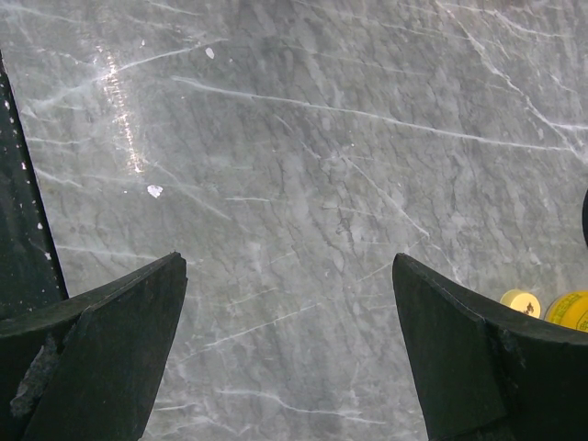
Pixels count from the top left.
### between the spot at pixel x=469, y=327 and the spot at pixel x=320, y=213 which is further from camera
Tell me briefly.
The spot at pixel x=320, y=213 is the more distant one.

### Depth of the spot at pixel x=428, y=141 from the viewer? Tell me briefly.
About 28.7 centimeters from the camera.

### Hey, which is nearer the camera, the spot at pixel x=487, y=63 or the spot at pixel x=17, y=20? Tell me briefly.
Closer: the spot at pixel x=17, y=20

